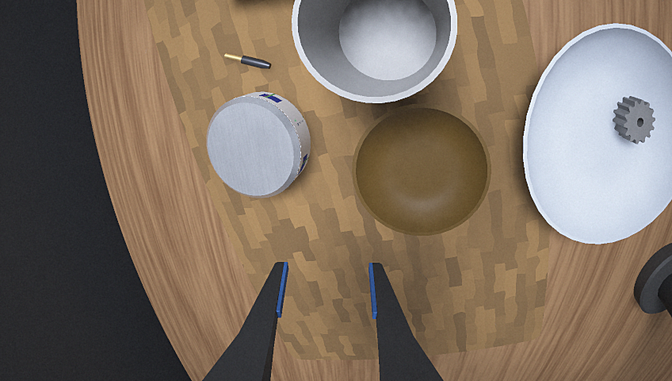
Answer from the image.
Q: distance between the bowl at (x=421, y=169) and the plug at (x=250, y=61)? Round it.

16 cm

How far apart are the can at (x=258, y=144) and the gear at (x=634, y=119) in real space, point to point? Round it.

30 cm

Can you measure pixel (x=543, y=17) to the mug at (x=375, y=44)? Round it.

13 cm

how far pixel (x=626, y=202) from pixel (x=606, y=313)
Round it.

16 cm

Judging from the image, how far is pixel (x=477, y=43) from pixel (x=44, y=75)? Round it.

57 cm

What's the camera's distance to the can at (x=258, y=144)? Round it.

25 cm

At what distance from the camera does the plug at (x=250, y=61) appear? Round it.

25 cm

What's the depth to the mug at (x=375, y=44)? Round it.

23 cm

